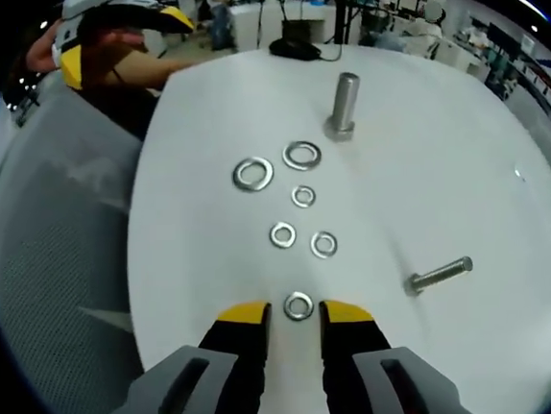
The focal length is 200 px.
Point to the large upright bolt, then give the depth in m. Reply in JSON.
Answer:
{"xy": [342, 104], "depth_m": 0.160}

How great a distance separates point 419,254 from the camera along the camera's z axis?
12.8cm

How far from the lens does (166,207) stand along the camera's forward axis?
6.63 inches

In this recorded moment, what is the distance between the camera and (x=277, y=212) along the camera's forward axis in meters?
0.156

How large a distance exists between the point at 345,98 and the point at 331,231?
0.116 m

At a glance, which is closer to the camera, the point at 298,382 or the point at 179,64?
the point at 298,382

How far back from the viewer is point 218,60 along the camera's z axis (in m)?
0.348

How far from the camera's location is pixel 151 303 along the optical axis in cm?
12.6

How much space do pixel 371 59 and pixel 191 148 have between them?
0.425 m

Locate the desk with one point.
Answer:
(470, 153)

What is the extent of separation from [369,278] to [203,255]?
121 millimetres

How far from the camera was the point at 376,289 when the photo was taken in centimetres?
12.1

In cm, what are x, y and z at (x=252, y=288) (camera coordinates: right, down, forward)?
(-1.6, 5.5, 12.9)

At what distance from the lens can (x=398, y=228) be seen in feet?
0.462

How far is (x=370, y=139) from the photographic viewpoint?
191mm

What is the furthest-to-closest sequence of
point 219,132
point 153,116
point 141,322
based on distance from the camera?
point 153,116
point 219,132
point 141,322

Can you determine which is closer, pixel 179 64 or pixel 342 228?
pixel 342 228

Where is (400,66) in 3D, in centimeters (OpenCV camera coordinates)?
(28.1, -32.9, 32.0)

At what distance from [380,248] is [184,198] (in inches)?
6.61

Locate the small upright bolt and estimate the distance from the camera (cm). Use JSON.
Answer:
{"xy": [440, 275], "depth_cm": 8.4}
